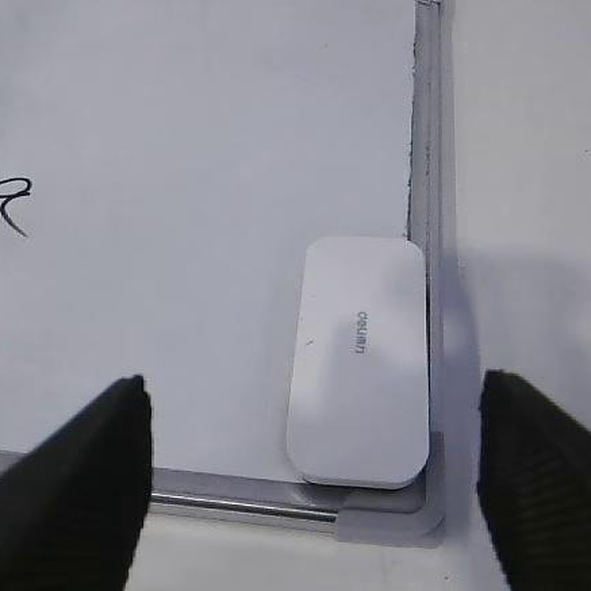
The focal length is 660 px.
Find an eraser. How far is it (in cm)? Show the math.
Location: (360, 363)
Endpoints: (292, 363), (426, 363)
Apparent size = 426 - 292 = 134 px
Actual size: about 6.1 cm
Depth = focal length * actual size / apparent size = 660 * 6.1 / 134 = 30.0 cm
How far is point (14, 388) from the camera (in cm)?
33.0
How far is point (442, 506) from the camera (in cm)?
29.1
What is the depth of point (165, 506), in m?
0.30
